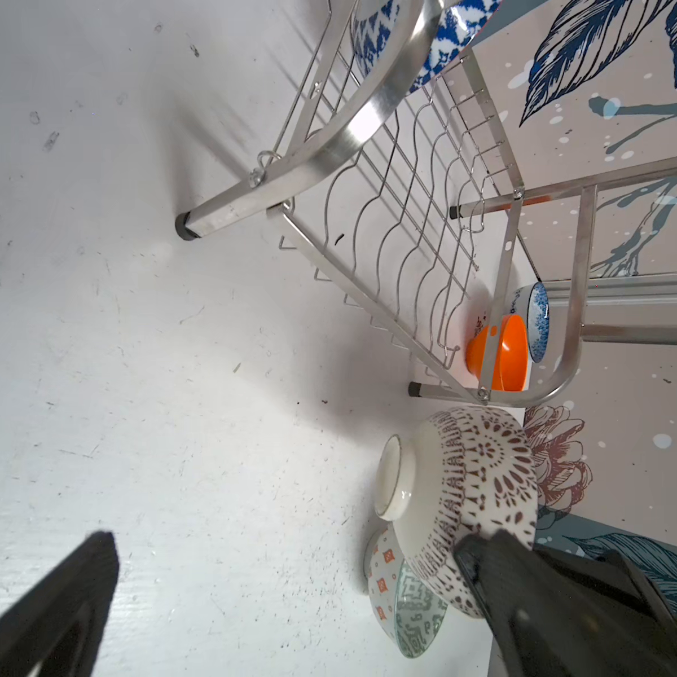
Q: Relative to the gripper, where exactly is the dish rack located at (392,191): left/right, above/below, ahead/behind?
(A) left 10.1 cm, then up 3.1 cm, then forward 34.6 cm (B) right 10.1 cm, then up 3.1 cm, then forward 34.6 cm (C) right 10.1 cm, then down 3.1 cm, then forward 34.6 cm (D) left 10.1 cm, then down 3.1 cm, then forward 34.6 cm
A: B
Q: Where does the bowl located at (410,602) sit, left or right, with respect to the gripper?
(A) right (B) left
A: A
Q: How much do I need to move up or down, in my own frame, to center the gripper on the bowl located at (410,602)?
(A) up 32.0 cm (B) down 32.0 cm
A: B
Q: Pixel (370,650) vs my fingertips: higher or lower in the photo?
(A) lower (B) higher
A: A
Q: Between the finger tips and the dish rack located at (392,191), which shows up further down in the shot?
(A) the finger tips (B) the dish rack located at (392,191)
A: A
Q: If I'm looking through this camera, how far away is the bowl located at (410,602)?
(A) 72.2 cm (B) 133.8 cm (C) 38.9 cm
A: C
